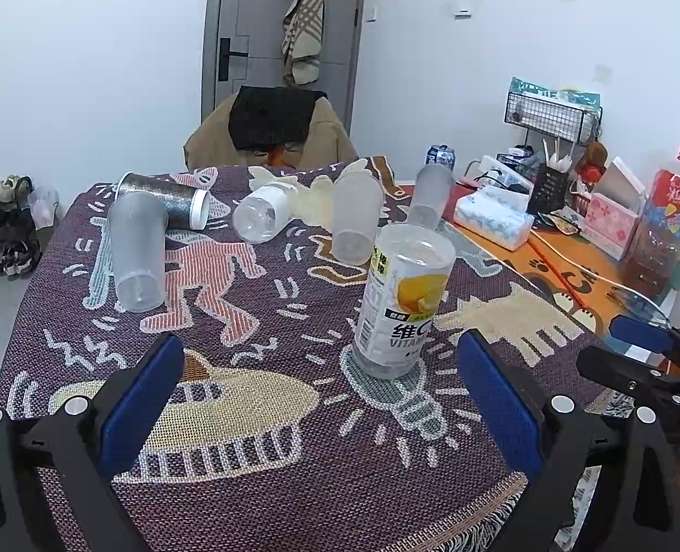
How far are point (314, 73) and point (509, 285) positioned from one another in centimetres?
160.5

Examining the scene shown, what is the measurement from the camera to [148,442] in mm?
210

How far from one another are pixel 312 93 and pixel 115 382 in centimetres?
115.9

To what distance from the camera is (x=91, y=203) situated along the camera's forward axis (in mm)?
465

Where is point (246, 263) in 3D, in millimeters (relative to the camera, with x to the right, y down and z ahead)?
(-120, -15, 434)

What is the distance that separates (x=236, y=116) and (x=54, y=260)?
88.8 cm

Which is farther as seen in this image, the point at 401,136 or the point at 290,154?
the point at 401,136

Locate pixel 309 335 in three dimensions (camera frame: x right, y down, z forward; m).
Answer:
(-0.030, 0.060, 0.342)

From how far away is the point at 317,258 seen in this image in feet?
1.53

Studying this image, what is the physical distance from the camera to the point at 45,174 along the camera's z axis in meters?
1.28

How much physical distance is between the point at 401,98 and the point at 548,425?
67.29 inches

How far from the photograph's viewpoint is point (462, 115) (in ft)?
3.91

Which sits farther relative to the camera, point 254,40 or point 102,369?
point 254,40

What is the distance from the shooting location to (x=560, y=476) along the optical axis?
0.167ft

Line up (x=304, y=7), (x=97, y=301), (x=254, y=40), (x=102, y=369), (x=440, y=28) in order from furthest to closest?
1. (x=254, y=40)
2. (x=304, y=7)
3. (x=440, y=28)
4. (x=97, y=301)
5. (x=102, y=369)

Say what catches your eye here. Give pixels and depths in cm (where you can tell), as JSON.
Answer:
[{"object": "patterned cloth", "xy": [263, 439], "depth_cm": 23.8}, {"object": "chair", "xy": [271, 132], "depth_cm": 105.5}, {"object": "silver glitter cup", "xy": [170, 202], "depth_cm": 43.9}, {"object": "small clear jar", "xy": [260, 216]}]

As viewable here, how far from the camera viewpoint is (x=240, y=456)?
221 mm

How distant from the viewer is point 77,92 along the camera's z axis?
115.8cm
